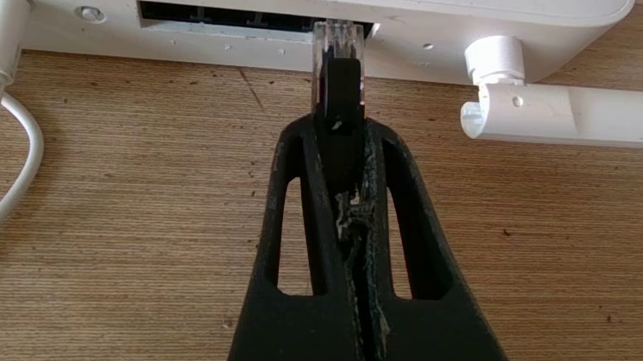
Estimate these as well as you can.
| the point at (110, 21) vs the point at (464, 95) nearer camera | The point at (110, 21). |
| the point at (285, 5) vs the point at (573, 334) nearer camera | The point at (285, 5). |
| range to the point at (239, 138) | 15 centimetres. |
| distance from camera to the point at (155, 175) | 14 centimetres. |
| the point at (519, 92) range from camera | 14 centimetres. |
